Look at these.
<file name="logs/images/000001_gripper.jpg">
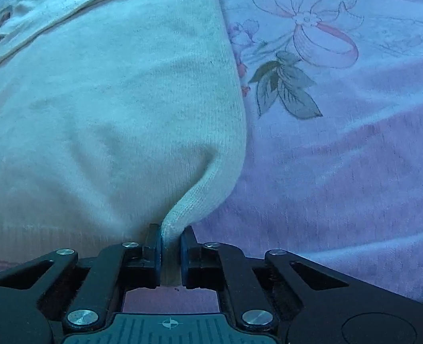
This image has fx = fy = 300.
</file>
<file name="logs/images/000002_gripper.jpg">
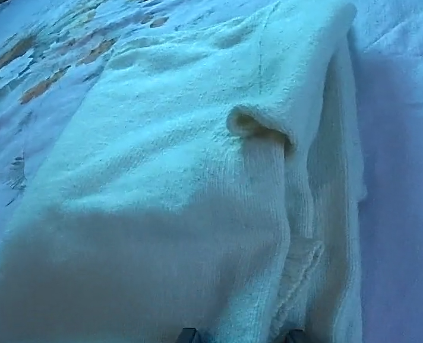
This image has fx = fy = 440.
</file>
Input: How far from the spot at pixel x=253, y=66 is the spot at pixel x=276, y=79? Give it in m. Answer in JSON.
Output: {"result_m": 0.031}
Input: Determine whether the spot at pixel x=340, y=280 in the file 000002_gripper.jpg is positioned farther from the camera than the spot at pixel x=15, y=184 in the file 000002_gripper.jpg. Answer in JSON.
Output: {"result": false}
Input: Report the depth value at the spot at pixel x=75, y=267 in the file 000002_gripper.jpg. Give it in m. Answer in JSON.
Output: {"result_m": 0.156}
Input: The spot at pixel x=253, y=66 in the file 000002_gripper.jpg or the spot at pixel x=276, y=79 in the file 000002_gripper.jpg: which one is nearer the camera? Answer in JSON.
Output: {"result": "spot at pixel x=276, y=79 in the file 000002_gripper.jpg"}
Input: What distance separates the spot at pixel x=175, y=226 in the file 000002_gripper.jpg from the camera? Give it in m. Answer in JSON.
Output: {"result_m": 0.145}
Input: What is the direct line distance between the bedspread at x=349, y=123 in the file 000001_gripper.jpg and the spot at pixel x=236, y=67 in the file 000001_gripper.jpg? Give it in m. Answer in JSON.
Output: {"result_m": 0.086}
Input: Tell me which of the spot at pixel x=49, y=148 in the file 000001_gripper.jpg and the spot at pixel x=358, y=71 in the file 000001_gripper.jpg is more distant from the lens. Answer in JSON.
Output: {"result": "spot at pixel x=49, y=148 in the file 000001_gripper.jpg"}
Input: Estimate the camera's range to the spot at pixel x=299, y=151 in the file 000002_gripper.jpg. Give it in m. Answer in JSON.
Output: {"result_m": 0.151}
